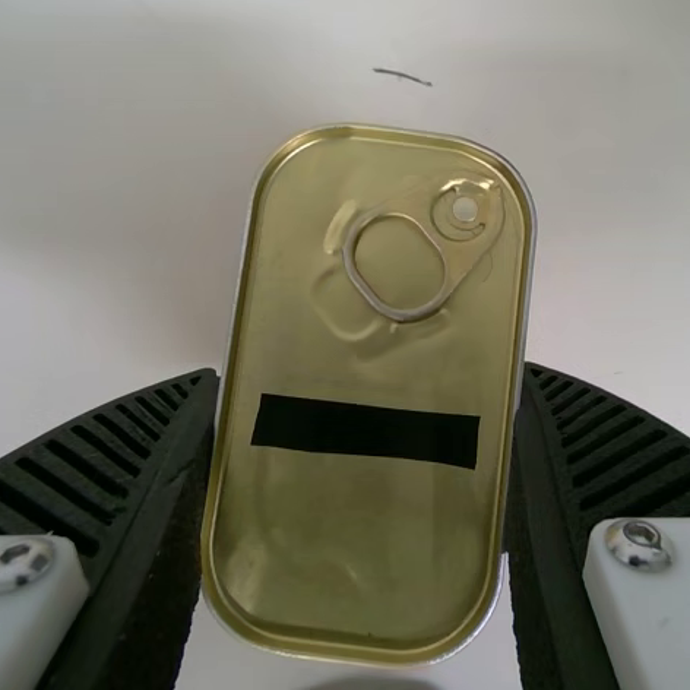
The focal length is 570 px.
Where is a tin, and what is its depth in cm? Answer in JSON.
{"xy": [360, 543], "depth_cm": 11.0}
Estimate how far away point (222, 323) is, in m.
0.21
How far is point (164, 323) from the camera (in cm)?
20.3
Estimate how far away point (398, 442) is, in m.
0.11
